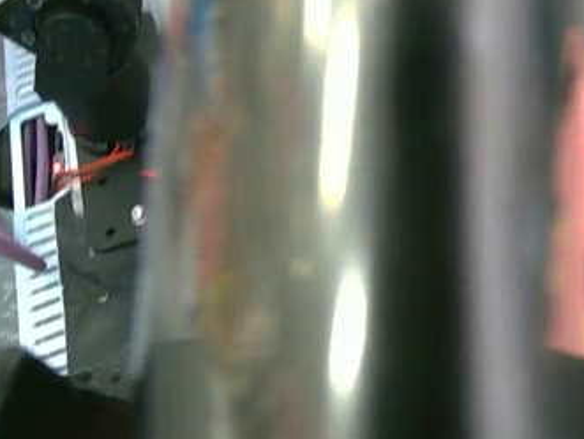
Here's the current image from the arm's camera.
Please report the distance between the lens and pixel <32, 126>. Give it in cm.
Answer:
50.5 cm
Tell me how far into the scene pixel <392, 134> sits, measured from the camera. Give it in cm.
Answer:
6.6 cm
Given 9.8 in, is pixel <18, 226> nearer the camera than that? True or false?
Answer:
False
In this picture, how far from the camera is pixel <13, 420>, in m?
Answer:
0.034 m
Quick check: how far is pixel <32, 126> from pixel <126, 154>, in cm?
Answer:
9.3 cm
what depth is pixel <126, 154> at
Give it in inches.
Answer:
17.9 in
